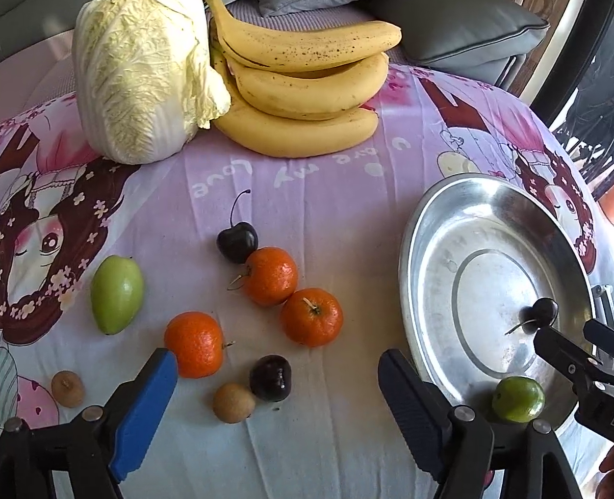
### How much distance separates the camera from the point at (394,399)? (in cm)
Approx. 9.4 centimeters

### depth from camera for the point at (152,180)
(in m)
Approx. 0.232 meters

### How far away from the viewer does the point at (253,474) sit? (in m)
Approx. 0.142 meters

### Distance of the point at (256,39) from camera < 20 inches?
Yes

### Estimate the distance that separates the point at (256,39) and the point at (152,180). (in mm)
Approx. 148 millimeters

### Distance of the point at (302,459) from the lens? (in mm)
Approx. 150 millimeters

